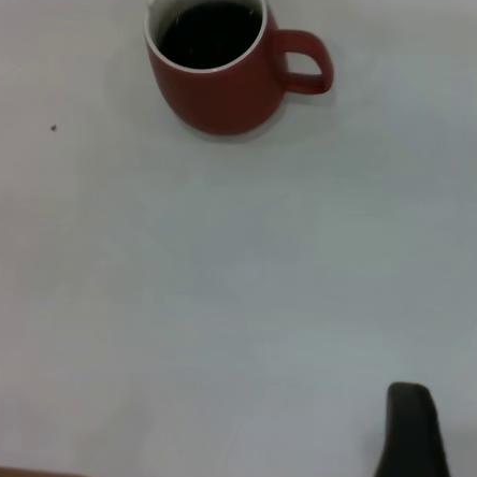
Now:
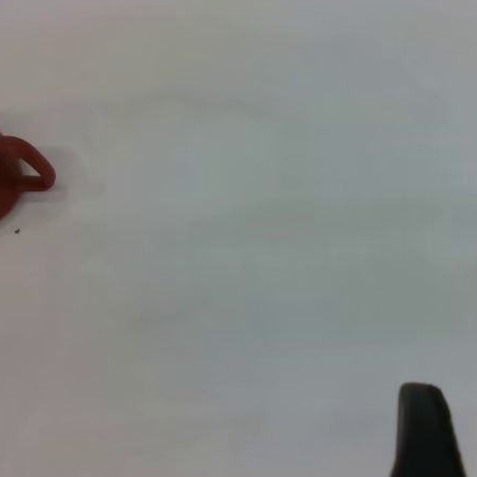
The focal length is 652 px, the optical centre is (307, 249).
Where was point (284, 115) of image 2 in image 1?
[371, 22]
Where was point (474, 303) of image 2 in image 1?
out of view
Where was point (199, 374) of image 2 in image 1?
[245, 327]
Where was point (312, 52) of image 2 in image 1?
out of view
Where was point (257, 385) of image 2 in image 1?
[306, 348]
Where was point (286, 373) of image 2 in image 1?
[339, 340]
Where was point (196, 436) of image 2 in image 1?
[237, 395]
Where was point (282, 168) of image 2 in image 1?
[360, 91]
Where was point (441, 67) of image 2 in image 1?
out of view
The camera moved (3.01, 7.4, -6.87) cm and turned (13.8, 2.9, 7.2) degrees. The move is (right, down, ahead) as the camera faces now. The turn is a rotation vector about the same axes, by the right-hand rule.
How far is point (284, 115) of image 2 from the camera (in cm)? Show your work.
In image 1: (371, 22)
Lens distortion: small
With the camera's turn undone = (371, 22) rotated by (-13.8, -2.9, -7.2) degrees = (317, 184)
Shift in y = 184 - 115 = 69 px
Pixels from centre = 184 - 249 = -65 px
Depth = (focal length * move down - pixels from centre * move ahead) / shift = (652 * 7.4 - (-65) * (-6.87)) / 69 = (4824.8 - 446.55) / 69 = 4378.25 / 69 = 63.5 cm
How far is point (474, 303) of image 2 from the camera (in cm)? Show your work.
In image 1: out of view, so can't triangulate
Depth by eye: about 52.0 cm
